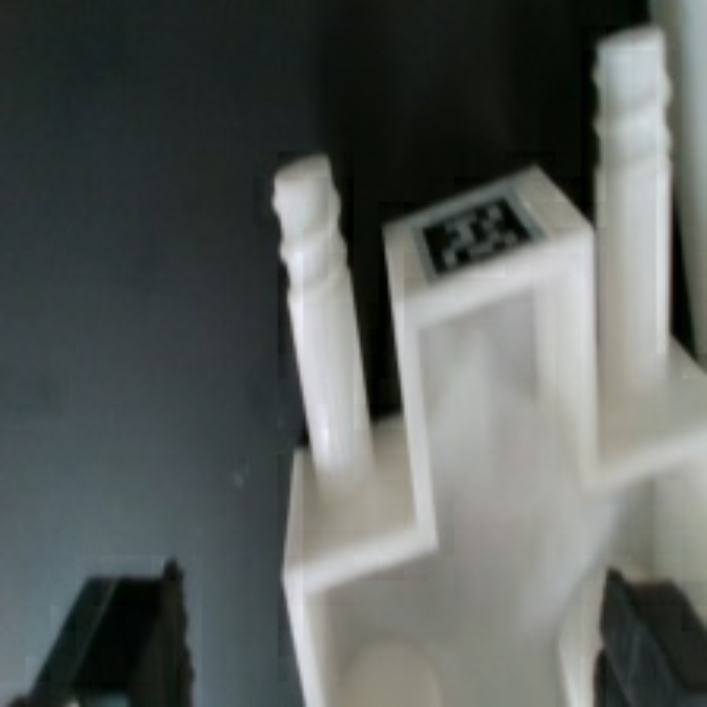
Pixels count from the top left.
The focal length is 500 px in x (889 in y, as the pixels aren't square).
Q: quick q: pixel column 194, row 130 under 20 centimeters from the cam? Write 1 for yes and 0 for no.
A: 1
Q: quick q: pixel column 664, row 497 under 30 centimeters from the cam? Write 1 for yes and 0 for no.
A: 1
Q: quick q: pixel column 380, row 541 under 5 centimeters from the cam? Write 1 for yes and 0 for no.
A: 0
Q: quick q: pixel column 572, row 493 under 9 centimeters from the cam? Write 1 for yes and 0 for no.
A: 0
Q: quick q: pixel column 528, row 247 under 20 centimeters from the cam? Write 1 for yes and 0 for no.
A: 1
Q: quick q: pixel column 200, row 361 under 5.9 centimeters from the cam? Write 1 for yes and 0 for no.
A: 0
